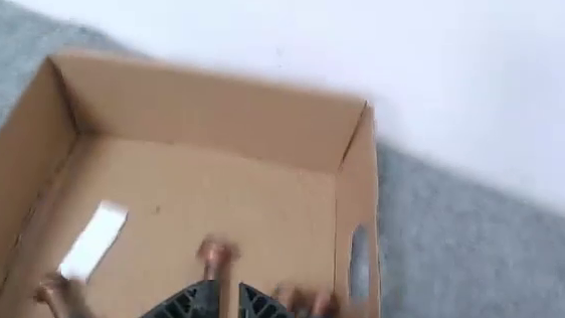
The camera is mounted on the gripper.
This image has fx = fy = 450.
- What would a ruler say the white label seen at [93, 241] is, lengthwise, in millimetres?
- It's 51 millimetres long.
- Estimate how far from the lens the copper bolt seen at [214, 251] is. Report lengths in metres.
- Roughly 0.256 metres.
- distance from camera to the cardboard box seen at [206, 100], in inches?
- I'd estimate 11.0 inches.
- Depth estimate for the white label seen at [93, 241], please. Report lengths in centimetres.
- The depth is 26.6 centimetres.
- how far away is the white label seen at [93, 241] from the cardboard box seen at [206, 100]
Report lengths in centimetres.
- approx 10.8 centimetres
